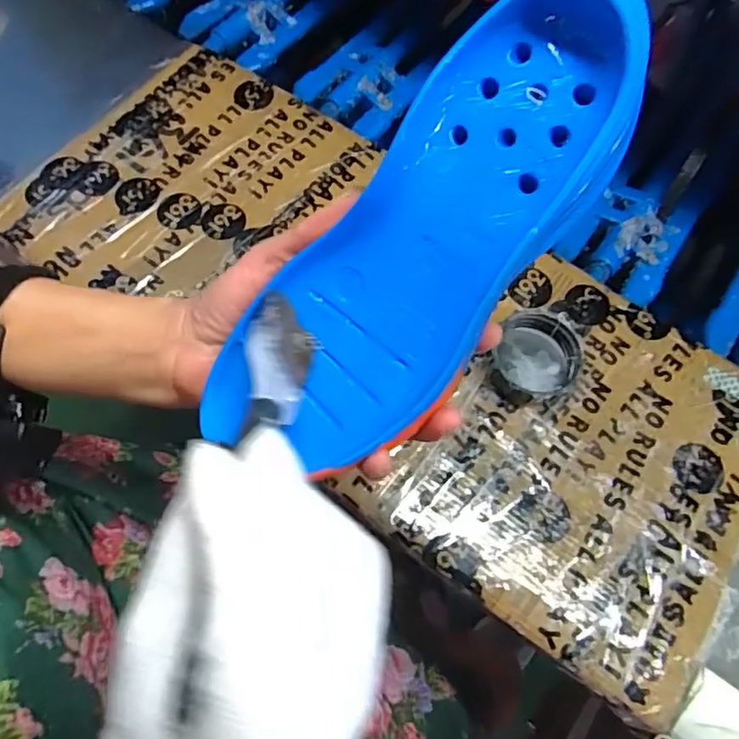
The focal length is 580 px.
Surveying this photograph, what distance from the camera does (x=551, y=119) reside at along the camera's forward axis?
0.227m

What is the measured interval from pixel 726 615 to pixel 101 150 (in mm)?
553

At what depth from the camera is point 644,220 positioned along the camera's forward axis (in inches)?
19.72

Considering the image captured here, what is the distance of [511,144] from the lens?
233 millimetres

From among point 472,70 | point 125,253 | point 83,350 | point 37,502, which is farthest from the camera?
point 125,253

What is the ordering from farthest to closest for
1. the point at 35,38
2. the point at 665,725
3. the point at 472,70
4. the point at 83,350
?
1. the point at 35,38
2. the point at 665,725
3. the point at 83,350
4. the point at 472,70

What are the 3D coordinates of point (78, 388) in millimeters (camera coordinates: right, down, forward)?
(-150, 10, 301)

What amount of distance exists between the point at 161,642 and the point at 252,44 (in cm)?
56.0

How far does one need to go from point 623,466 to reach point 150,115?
456 mm

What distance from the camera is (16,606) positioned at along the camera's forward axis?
1.003 ft

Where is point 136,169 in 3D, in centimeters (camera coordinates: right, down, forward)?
(-18.6, -15.9, 46.4)

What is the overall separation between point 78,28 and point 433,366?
1.673 feet

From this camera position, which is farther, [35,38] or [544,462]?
[35,38]

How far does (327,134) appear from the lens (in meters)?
0.483

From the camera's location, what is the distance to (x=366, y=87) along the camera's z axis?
543 millimetres

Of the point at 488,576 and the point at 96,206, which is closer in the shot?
the point at 488,576

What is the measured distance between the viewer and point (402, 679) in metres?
0.487

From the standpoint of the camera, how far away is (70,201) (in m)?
0.449

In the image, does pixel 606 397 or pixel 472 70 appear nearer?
pixel 472 70

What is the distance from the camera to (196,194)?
17.96 inches

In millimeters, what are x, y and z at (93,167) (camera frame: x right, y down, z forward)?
(-219, -160, 461)

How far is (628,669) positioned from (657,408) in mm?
169

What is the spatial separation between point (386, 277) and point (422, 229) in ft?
0.084
